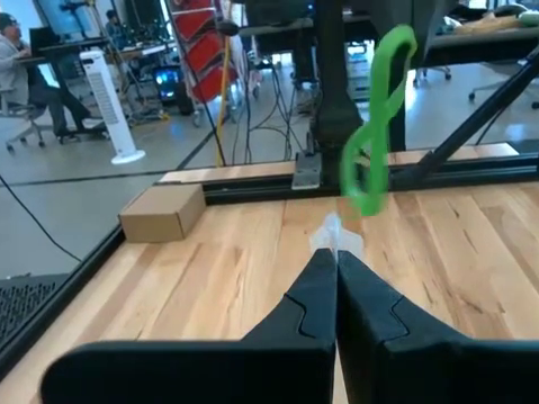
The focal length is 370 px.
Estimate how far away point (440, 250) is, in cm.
48.5
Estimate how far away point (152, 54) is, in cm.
403.9
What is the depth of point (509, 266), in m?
0.442
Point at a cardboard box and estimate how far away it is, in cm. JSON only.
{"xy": [159, 217], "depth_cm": 57.5}
